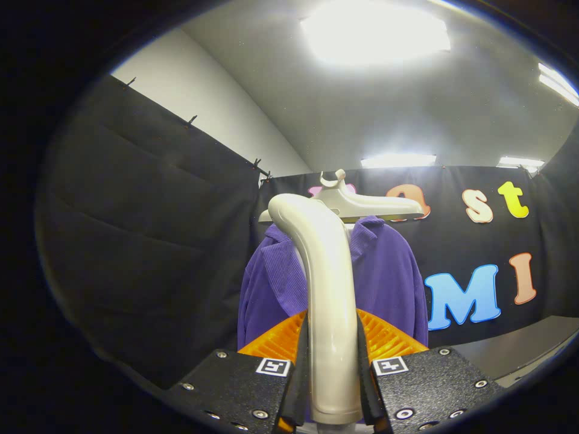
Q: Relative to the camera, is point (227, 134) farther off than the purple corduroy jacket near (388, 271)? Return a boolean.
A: true
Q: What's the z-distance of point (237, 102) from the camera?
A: 177.9cm
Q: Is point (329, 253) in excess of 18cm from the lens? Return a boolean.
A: false
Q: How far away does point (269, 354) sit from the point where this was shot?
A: 7.4cm
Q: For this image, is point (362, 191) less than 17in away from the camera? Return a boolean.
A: false
